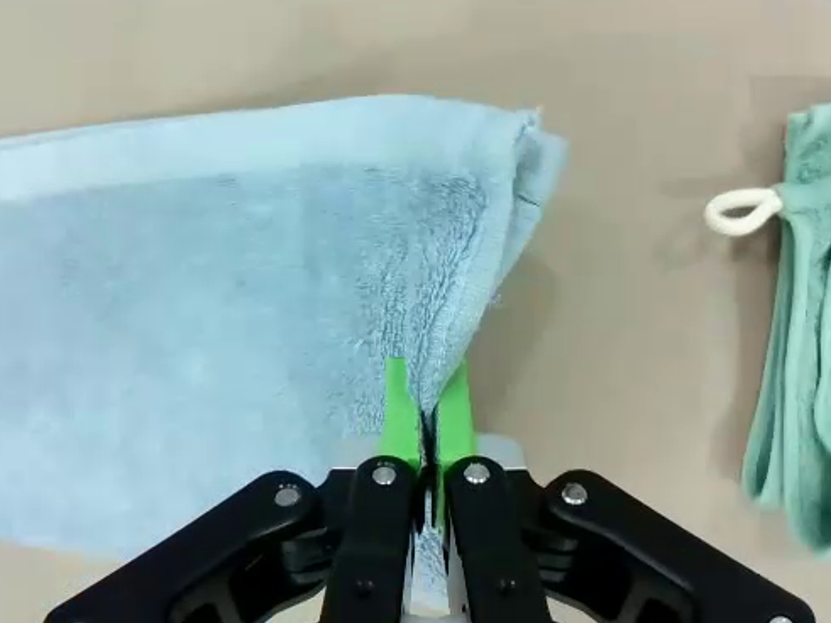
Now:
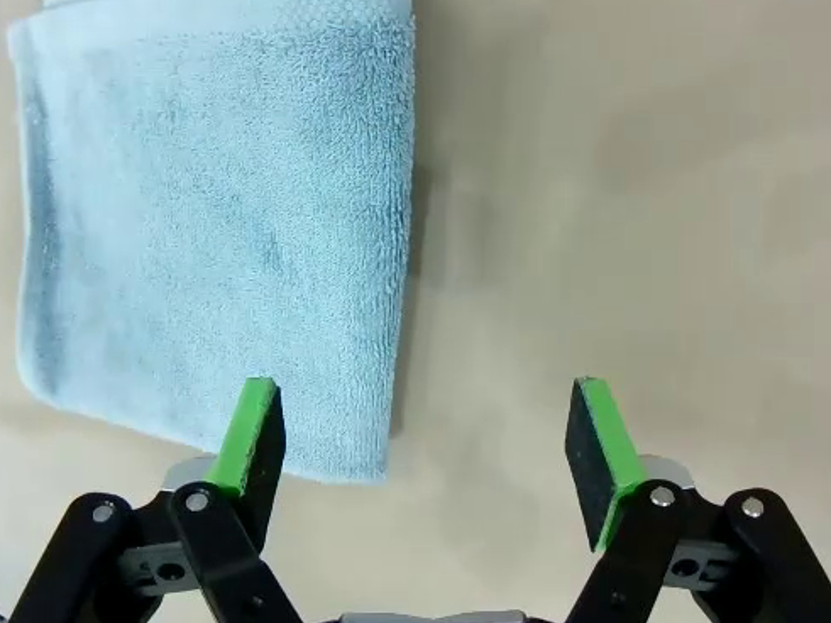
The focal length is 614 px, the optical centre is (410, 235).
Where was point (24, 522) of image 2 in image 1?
out of view
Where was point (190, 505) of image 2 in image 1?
on the gripper
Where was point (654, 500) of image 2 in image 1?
on the gripper
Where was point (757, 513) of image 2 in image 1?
on the gripper
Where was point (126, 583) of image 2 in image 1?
on the gripper
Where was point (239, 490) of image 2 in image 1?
on the gripper
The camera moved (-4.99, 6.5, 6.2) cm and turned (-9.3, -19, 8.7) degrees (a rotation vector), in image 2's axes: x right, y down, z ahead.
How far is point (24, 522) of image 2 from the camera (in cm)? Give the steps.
Same point in image 1: out of view, so can't triangulate
Estimated depth ≈ 37.5 cm
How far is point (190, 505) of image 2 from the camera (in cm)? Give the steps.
Same point in image 1: it moves with the camera, so can't triangulate
Estimated depth ≈ 9.6 cm
